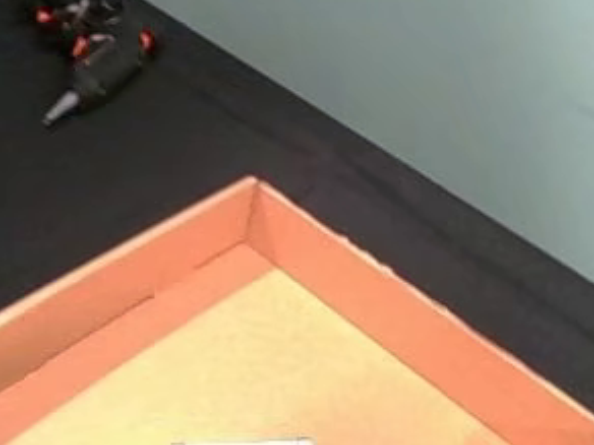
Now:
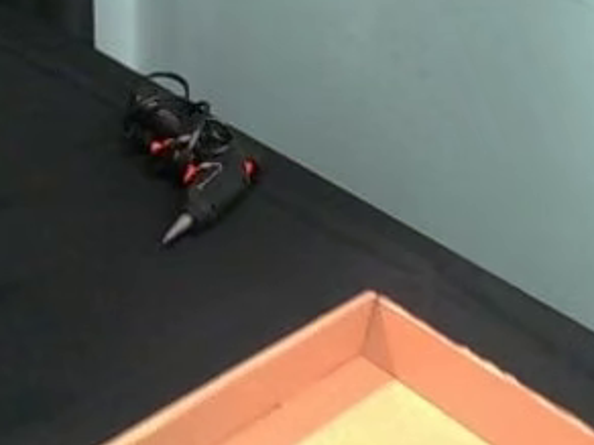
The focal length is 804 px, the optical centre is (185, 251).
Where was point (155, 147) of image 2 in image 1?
[42, 17]
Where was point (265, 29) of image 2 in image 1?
out of view
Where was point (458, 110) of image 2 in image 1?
out of view
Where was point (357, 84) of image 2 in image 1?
out of view
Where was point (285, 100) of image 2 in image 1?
out of view
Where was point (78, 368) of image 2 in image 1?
out of view
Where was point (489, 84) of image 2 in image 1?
out of view
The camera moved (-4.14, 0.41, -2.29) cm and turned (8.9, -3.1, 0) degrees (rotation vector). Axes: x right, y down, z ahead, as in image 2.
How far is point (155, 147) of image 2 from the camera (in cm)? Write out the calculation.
Same point in image 1: (42, 17)
Lens distortion: small
Corrected for the turn = (42, 17) rotated by (-8.9, 3.1, 0) degrees = (90, 149)
Parallax in x = 90 − 155 = -65 px
Pixels from centre = 90 − 185 = -95 px
Depth = (focal length × move right − pixels from centre × move ahead) / parallax = (804 × (-4.14) − (-95) × (-2.29)) / (-65) = (-3328.56 − 217.55) / (-65) = -3546.11 / (-65) = 54.6 cm
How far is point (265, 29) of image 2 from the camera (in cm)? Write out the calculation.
Same point in image 1: out of view, so can't triangulate
Depth ≈ 97.3 cm
